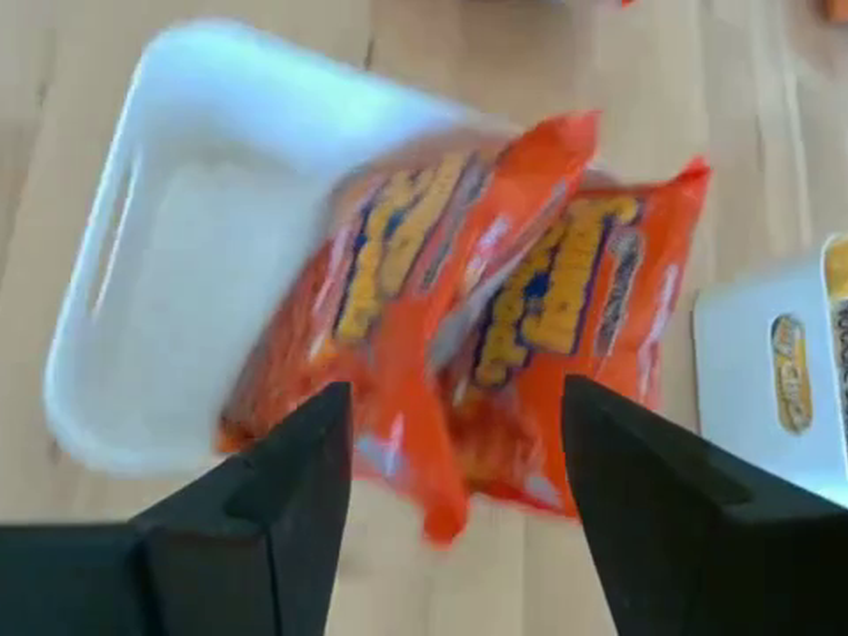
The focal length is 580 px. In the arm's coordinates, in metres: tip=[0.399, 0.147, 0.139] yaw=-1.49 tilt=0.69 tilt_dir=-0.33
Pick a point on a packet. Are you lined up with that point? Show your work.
Packet: at (440, 218)
Where the gripper would land if it went straight down: (369, 434)
Gap right in the image ≈ 0.022 m
Gap up in the image ≈ 0.068 m
Image right, in the arm's axes = (cos(yaw), sin(yaw)) = (cos(-1.49), sin(-1.49)) = (0.081, -0.997)
Image up, in the arm's axes = (-sin(yaw), cos(yaw)) = (0.997, 0.081)
Move = gap right × image right + gap up × image up = 0.022 × (0.081, -0.997) + 0.068 × (0.997, 0.081) = (0.070, -0.016) m
Target = tip + move = (0.399, 0.147) + (0.070, -0.016) = (0.469, 0.131) m
Length of the move = √(0.070² + (-0.016)²) = 0.072 m
Lined up (within 0.02 m)? 0.072 ≥ 0.02, so no
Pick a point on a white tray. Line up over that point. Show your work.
White tray: at (251, 117)
Where the gripper would land if it went straight down: (369, 434)
Gap right in the image ≈ -0.039 m
Gap up in the image ≈ 0.118 m
Image right, in the arm's axes = (cos(yaw), sin(yaw)) = (cos(-1.49), sin(-1.49)) = (0.081, -0.997)
Image up, in the arm's axes = (-sin(yaw), cos(yaw)) = (0.997, 0.081)
Move = gap right × image right + gap up × image up = -0.039 × (0.081, -0.997) + 0.118 × (0.997, 0.081) = (0.114, 0.048) m
Target = tip + move = (0.399, 0.147) + (0.114, 0.048) = (0.513, 0.195) m
Length of the move = √(0.114² + 0.048²) = 0.124 m
Already lined up (within 0.02 m)? 0.124 ≥ 0.02, so no
